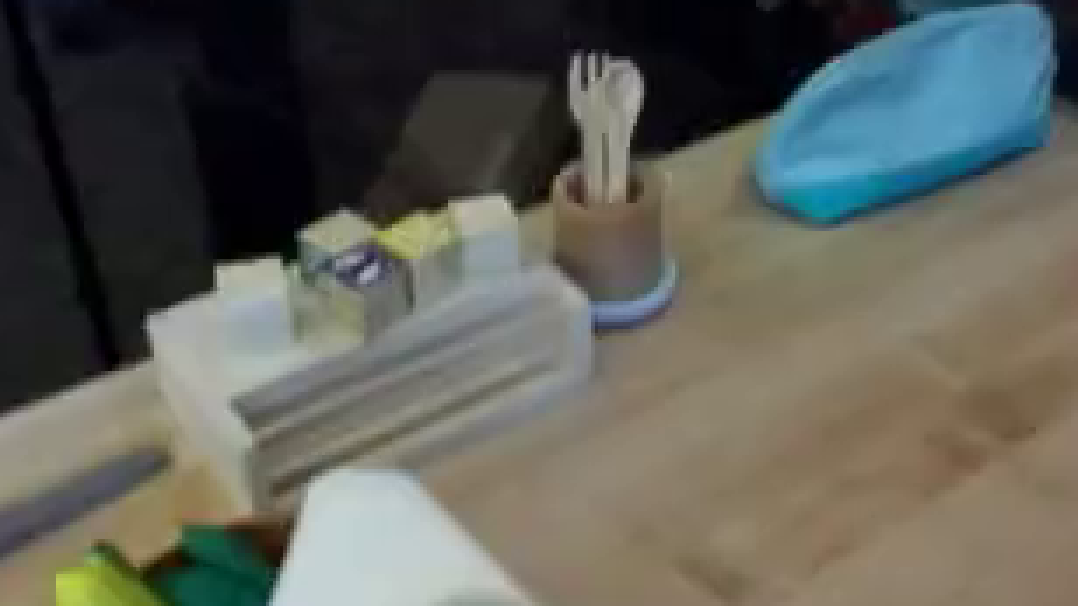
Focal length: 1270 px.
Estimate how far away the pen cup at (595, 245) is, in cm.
67.6
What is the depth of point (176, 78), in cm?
267.5
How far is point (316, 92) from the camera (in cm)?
261.0
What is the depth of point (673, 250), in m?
0.753
